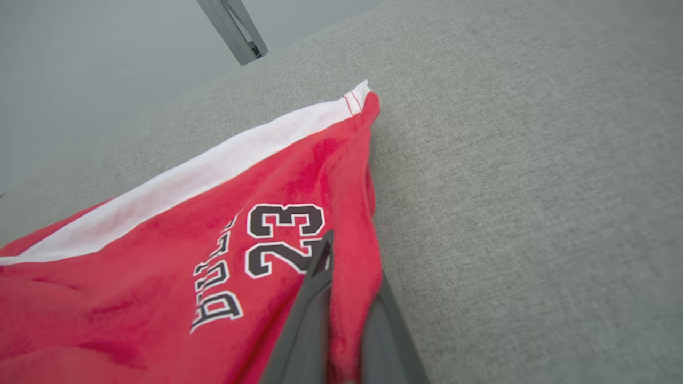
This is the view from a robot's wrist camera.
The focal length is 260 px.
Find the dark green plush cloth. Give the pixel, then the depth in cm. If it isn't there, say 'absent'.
absent
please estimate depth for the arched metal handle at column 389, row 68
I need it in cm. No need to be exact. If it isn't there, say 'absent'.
absent
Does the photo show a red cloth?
yes
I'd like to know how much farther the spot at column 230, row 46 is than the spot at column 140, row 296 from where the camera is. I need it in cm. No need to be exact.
38 cm
